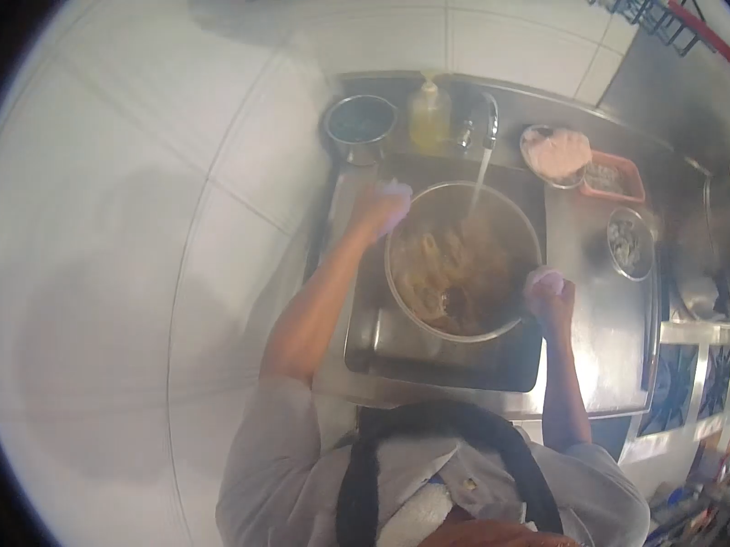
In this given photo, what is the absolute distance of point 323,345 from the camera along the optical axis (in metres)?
0.39

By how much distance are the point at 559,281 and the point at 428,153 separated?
412mm

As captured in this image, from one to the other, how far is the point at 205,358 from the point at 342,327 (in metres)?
0.29

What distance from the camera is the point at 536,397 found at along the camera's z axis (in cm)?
45.9

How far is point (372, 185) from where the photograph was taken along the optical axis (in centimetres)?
48.8

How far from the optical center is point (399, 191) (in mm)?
499

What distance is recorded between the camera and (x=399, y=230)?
2.101 feet

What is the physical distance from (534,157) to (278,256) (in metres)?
0.58

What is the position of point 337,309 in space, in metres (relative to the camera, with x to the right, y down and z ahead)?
(-0.040, 0.053, 0.411)

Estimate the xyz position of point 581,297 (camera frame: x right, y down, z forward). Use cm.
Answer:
(49.5, 5.5, 50.2)

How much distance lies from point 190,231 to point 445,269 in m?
0.53

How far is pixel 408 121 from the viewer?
563 millimetres

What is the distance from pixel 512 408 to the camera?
0.48m

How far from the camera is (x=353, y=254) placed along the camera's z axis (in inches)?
16.55

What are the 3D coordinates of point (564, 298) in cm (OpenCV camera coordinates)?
(34.1, 4.3, 39.2)

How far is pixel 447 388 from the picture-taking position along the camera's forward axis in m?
0.52
